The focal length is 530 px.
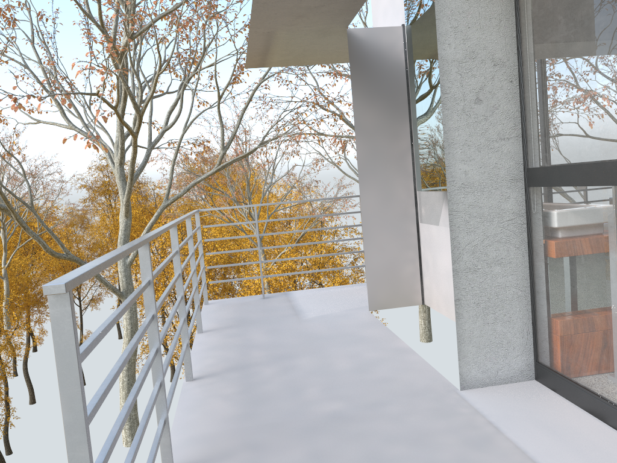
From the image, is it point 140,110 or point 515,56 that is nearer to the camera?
point 515,56

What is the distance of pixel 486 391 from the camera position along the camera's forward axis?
265 centimetres

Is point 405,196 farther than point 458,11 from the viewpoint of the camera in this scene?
Yes

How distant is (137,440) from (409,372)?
177cm

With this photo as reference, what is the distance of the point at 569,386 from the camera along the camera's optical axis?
2.45 meters

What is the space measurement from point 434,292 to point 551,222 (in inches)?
73.9

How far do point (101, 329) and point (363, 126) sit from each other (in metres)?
3.36

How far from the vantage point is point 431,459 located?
207 cm

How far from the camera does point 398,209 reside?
4447mm

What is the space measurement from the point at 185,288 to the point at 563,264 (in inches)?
86.1

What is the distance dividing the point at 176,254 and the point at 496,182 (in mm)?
1774

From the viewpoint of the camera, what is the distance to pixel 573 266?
7.02 ft

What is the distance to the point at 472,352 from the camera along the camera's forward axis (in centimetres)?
268

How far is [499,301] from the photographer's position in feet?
8.80

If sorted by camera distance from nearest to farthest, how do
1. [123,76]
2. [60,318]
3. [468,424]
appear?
[60,318] < [468,424] < [123,76]

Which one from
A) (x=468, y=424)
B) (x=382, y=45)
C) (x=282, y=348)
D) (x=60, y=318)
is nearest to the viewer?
(x=60, y=318)

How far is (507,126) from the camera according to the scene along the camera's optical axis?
2631 millimetres

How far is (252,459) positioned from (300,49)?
3662 mm

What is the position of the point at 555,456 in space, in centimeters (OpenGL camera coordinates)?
(93, -87, -201)

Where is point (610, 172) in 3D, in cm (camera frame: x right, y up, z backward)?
(116, 21, -206)

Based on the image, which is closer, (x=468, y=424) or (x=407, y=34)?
(x=468, y=424)

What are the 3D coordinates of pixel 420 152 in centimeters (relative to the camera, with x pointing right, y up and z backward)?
(77, 51, -367)

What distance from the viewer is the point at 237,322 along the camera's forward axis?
446cm
